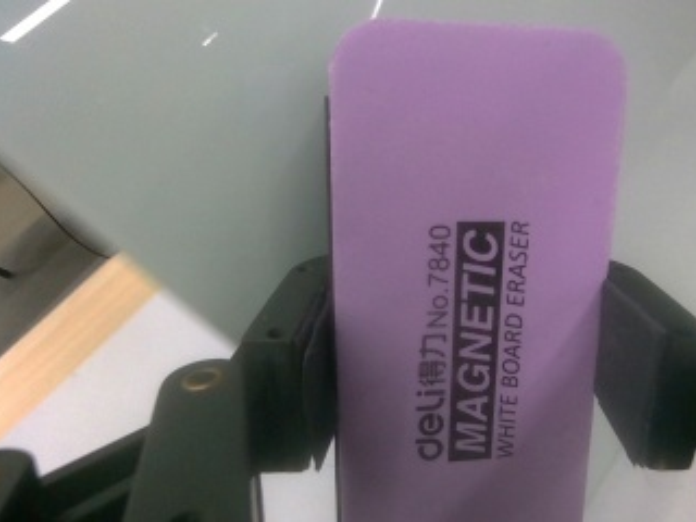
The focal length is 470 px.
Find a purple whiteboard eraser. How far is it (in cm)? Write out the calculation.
Position in the image: (479, 107)
Endpoints: (333, 271), (605, 271)
Size in the image = 605 - 333 = 272 px
Actual size: about 4.6 cm
Distance = focal length * actual size / size in the image = 470 * 4.6 / 272 = 7.9 cm
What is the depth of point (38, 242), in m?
1.534
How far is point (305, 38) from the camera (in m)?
0.098
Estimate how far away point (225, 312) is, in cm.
9.7
